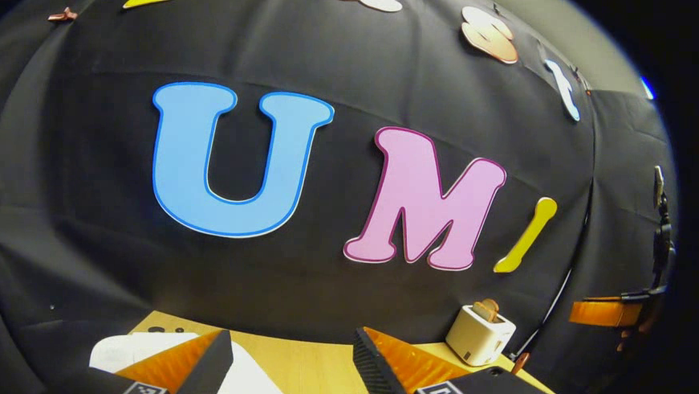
Of the surface at (393, 72) and the surface at (314, 323), the more remote from the camera is the surface at (314, 323).
Looking through the camera, the surface at (388, 82) is about 0.458 m away.
The depth of the surface at (481, 353) is 0.540 m.
Between the surface at (481, 353) and the surface at (388, 82), the distance is 0.808 m.
The surface at (314, 323) and the surface at (393, 72) sit about 0.655 m from each other.
The surface at (370, 205) is at a depth of 0.487 m.
Taking depth into account, the surface at (509, 199) and the surface at (370, 205) are 0.366 m apart.
